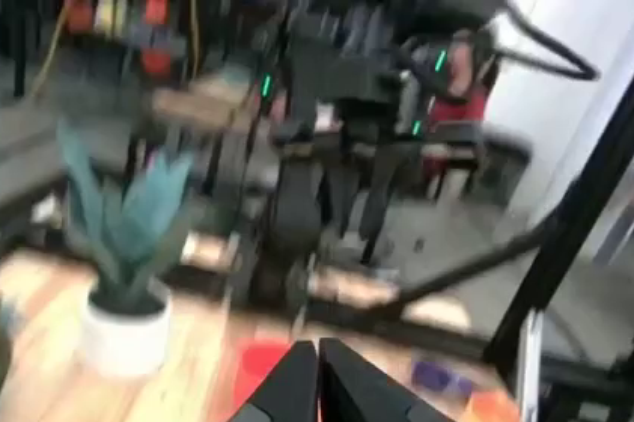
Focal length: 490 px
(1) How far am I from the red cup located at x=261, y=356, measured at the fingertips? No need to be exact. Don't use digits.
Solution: forty-three centimetres
